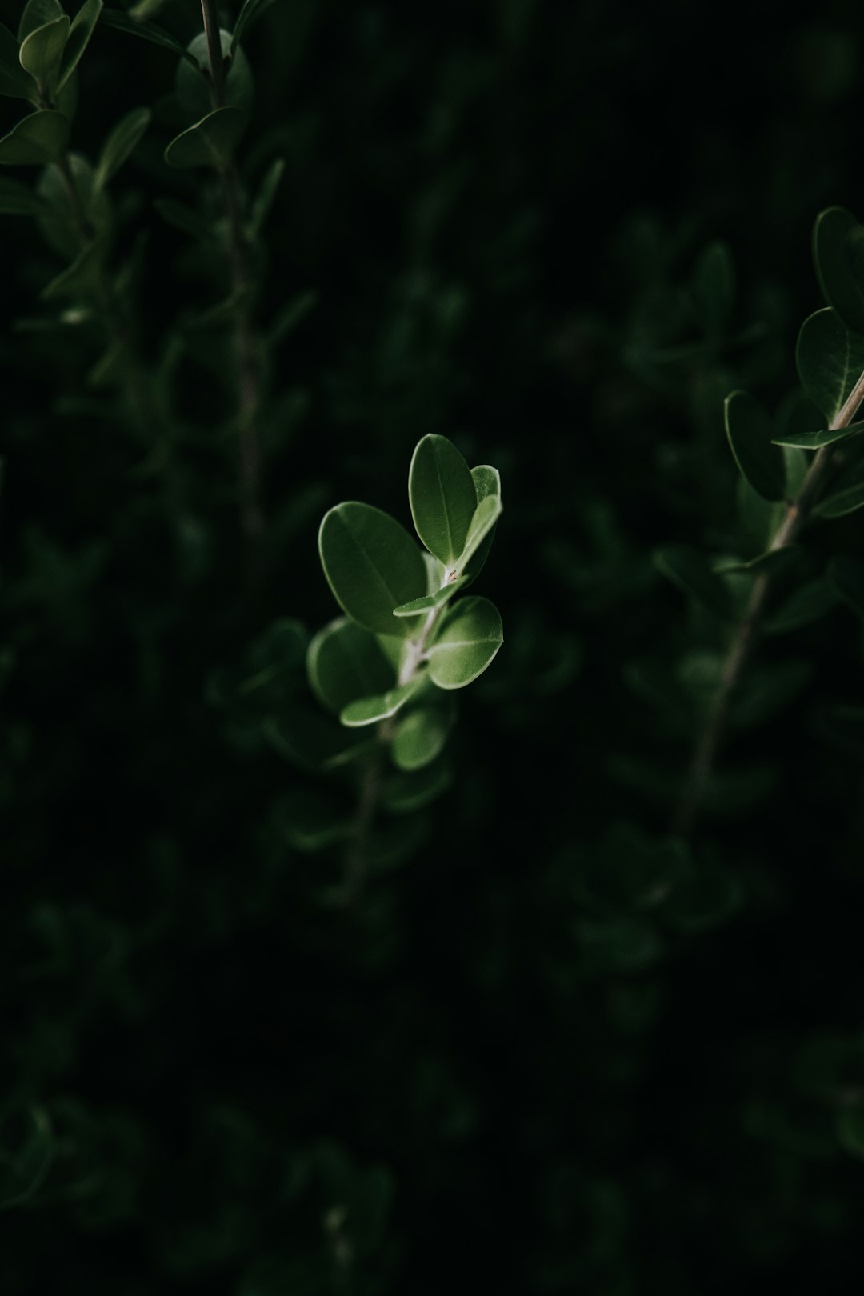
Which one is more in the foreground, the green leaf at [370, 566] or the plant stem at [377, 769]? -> The green leaf
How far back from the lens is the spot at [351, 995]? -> 33.6cm
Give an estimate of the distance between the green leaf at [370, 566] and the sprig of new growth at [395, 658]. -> 2.4cm
